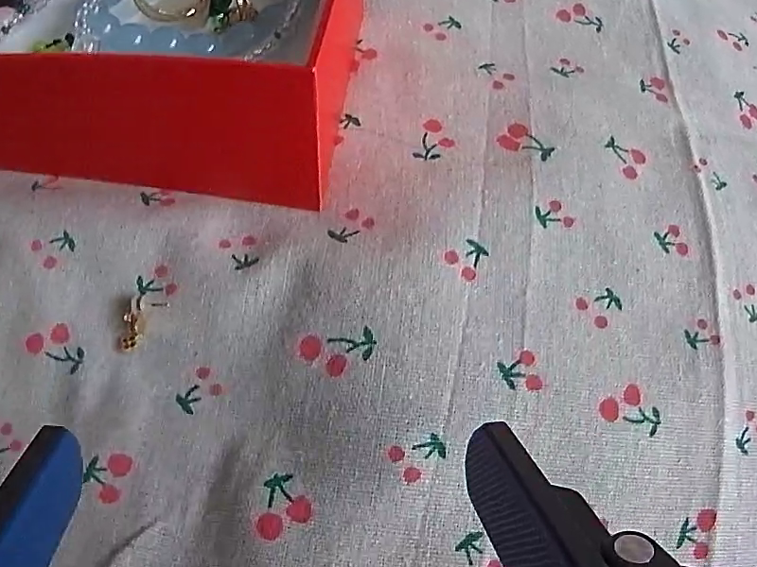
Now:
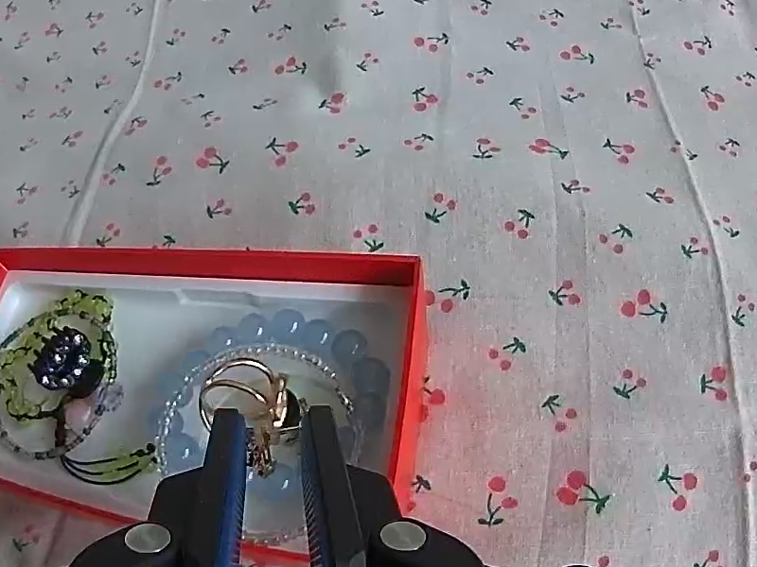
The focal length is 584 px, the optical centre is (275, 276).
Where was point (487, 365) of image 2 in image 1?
[422, 35]
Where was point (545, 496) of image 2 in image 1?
[485, 140]
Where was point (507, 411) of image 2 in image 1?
[442, 69]
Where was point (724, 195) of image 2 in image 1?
out of view
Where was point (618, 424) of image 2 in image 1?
[557, 93]
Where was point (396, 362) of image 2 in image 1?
out of view
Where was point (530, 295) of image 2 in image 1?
out of view
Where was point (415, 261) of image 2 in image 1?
out of view
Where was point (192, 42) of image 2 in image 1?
out of view
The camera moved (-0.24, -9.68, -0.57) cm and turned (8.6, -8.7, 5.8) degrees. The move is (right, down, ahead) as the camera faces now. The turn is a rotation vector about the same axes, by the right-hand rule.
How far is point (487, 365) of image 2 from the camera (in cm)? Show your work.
Match in image 1: (422, 35)
Lens distortion: too large to triangulate
Estimated depth ~ 19.9 cm
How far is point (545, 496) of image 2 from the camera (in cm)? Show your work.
Match in image 1: (485, 140)
Lens distortion: too large to triangulate
Estimated depth ~ 16.7 cm
